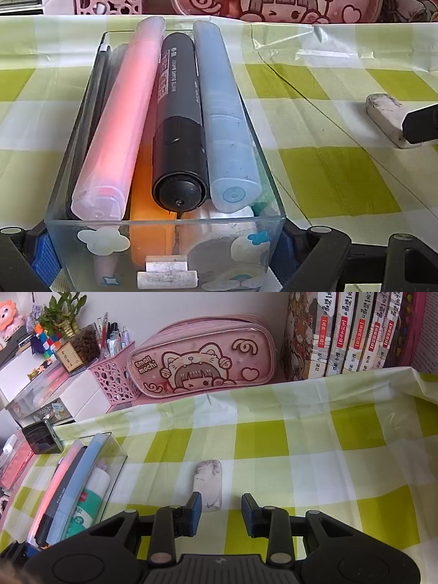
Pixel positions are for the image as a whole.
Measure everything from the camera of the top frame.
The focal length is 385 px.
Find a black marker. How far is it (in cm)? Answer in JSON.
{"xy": [178, 127], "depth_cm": 12.7}
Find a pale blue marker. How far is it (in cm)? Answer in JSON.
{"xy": [223, 116], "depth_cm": 14.2}
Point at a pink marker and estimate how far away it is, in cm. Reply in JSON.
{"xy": [121, 116], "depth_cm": 13.6}
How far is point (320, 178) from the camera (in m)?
0.183
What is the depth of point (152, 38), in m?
0.192
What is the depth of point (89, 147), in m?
0.132
